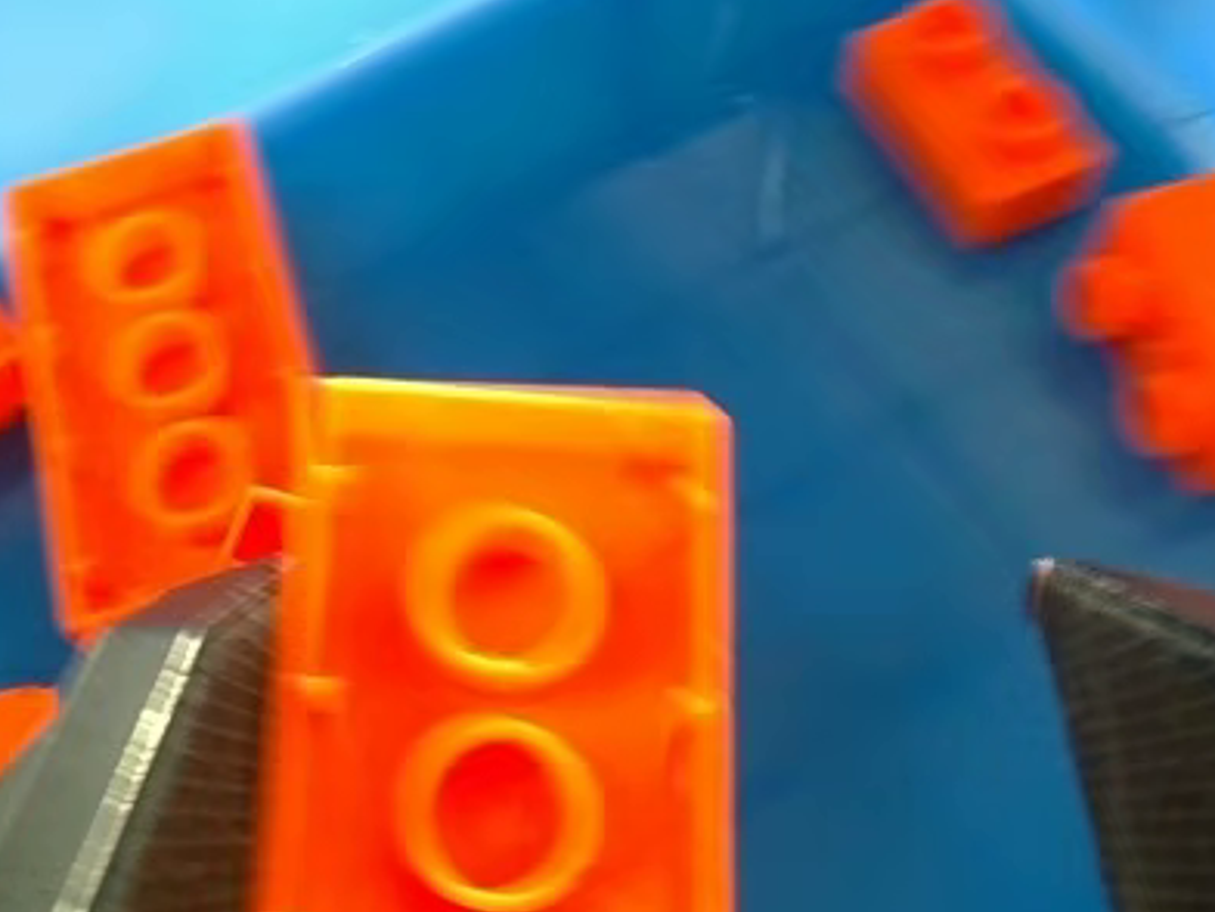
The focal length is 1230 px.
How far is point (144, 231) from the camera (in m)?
0.156
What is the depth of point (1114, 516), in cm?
14.7
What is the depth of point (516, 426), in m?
0.095
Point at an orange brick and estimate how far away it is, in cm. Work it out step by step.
Pixel: (990, 141)
Edges: (898, 17), (1052, 219)
Span in the image = √((1052 - 898)² + (219 - 17)²) = 254 px
Actual span ≈ 3.5 cm
Distance from the camera = focal length × actual span / span in the image = 1230 × 3.5 / 254 = 16.9 cm
